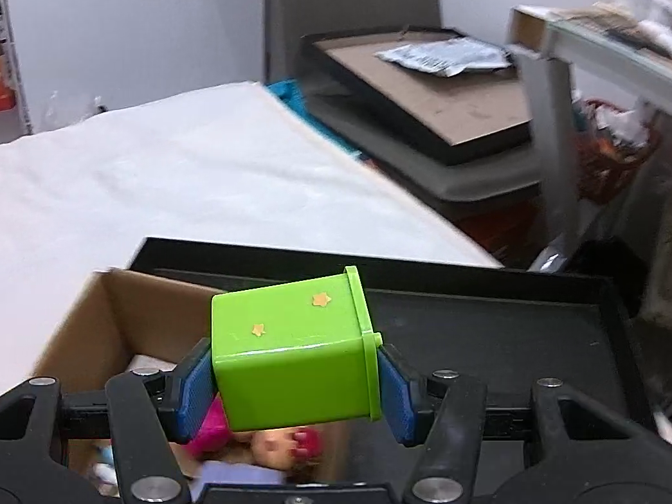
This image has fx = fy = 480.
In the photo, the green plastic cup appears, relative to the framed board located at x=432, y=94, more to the left.
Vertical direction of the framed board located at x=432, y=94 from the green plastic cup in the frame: up
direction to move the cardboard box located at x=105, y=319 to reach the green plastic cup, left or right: right
